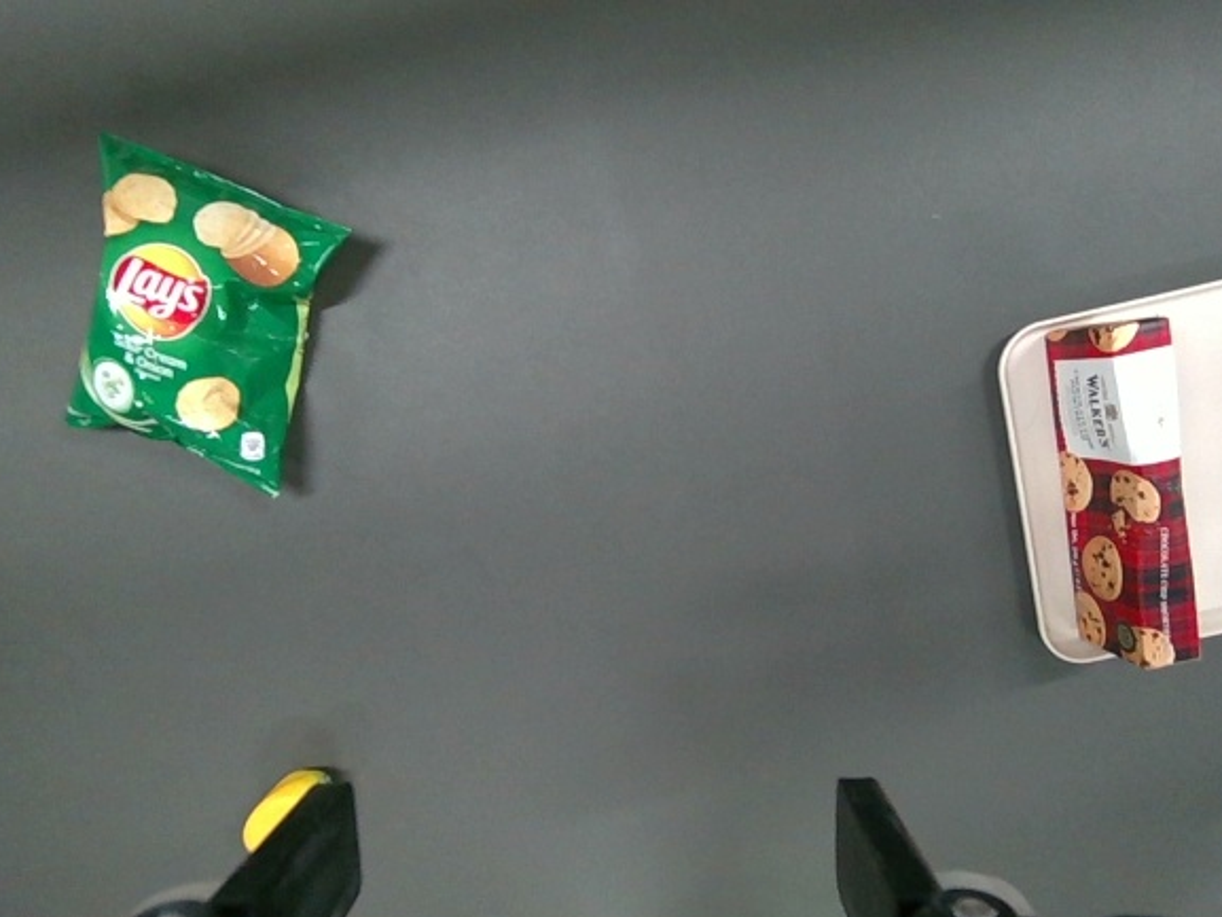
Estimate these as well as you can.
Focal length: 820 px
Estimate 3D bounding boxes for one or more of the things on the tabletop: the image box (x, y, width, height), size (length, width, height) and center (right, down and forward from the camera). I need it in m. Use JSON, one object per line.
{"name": "green chip bag", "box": [66, 136, 283, 360], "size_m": [0.206, 0.166, 0.054], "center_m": [-0.300, -0.099, 0.615]}

